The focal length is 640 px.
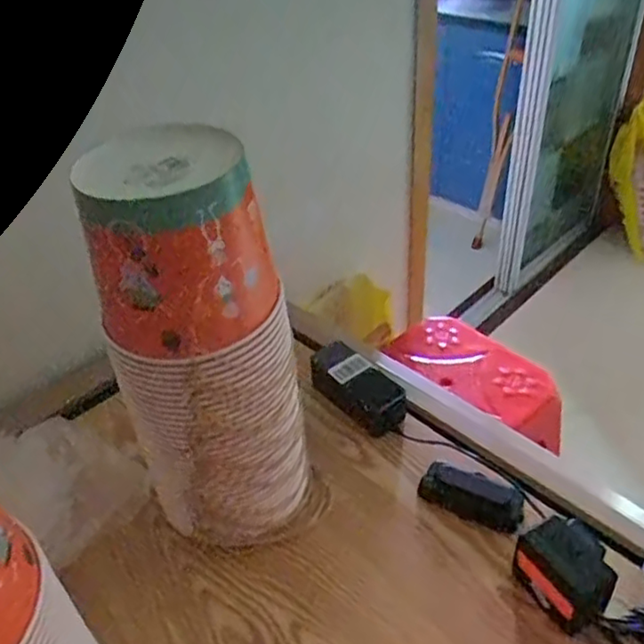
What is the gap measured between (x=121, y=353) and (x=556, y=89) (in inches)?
66.71

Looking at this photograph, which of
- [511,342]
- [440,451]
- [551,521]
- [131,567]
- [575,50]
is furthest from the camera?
[511,342]

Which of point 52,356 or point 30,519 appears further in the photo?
point 52,356

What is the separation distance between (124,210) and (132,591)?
392 mm

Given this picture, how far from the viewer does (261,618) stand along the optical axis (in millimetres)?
612

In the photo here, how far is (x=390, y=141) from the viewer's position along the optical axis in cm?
141.0

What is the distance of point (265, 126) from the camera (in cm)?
158.7

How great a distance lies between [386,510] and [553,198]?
170.1 cm

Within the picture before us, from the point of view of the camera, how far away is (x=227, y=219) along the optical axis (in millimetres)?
479

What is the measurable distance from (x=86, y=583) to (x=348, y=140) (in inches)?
44.72

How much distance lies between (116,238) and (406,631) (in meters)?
0.443

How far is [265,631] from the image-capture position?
1.973 feet

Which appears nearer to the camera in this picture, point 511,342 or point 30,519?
point 30,519

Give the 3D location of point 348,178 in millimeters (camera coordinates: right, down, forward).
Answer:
(64, -352, 1573)

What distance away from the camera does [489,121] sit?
2.463 m

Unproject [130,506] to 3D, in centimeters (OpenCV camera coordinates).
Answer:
(-20.8, 20.0, 69.5)

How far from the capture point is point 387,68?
129.3 cm

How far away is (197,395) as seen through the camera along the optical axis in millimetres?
529

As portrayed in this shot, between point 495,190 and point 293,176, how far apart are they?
3.909 feet

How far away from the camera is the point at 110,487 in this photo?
0.714 m

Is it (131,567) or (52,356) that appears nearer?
(131,567)

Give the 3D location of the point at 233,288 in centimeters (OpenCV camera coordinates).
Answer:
(-6.9, -2.6, 50.1)

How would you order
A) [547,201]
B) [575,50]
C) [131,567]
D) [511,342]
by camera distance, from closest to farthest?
1. [131,567]
2. [575,50]
3. [547,201]
4. [511,342]
